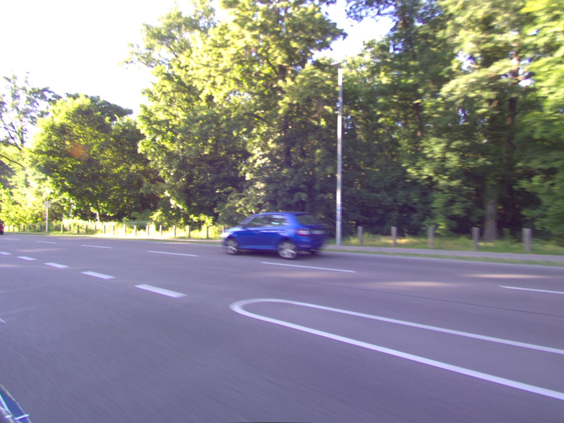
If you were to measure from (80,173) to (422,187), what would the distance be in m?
28.5

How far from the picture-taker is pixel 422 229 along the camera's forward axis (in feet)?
62.1

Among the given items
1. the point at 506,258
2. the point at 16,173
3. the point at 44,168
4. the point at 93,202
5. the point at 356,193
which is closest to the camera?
the point at 506,258

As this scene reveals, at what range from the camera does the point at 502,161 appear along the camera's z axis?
17509 millimetres

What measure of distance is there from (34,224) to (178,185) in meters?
26.9

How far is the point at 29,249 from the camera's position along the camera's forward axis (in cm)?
1619

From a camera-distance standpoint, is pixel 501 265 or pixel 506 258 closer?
pixel 501 265

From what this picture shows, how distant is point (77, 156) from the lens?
3083 centimetres

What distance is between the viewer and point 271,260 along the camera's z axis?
1052 cm

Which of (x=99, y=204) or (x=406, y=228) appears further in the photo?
(x=99, y=204)

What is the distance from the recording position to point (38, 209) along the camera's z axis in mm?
40231

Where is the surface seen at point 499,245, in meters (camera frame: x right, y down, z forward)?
(8.56, 1.32, 14.09)

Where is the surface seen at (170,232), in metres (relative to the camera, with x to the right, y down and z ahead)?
(-8.91, 1.64, 27.87)

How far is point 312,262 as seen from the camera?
9951 millimetres

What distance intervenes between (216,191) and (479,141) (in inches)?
707

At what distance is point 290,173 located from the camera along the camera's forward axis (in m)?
20.3

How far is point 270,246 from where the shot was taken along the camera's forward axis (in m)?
11.2

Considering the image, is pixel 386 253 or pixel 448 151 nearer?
pixel 386 253

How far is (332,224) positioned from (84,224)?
36568 mm

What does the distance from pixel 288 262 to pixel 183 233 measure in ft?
62.0

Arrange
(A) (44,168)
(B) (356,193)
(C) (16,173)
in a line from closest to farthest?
(B) (356,193) → (A) (44,168) → (C) (16,173)

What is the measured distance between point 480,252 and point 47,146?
34.3 m

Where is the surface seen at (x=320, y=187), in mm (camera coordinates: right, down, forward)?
(2112, -1266, 19058)
